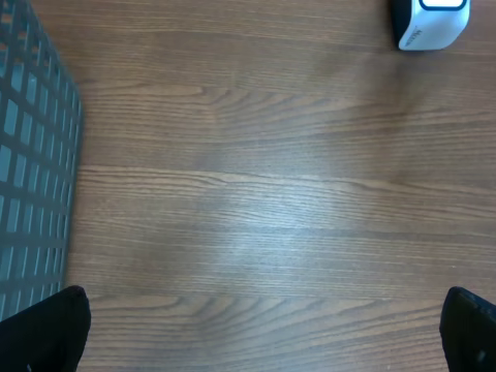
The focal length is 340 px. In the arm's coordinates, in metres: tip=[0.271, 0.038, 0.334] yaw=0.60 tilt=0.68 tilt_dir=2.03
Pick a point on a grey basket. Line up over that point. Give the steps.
Grey basket: pixel (4, 104)
Spot straight below the gripper: (227, 271)
Error right in the image: about -0.174 m
Error up in the image: about 0.123 m
Image right, in the arm's axes = (cos(yaw), sin(yaw)) = (cos(0.60), sin(0.60)) = (0.825, 0.565)
Image up, in the arm's axes = (-sin(yaw), cos(yaw)) = (-0.565, 0.825)
Move = error right * image right + error up * image up = -0.174 * (0.825, 0.565) + 0.123 * (-0.565, 0.825) = (-0.213, 0.003) m
Target = tip + move = (0.271, 0.038) + (-0.213, 0.003) = (0.058, 0.041) m
Length of the move = sqrt((-0.213)^2 + 0.003^2) = 0.213 m
Lined up before the move (within 0.02 m)? 0.213 >= 0.02, so no
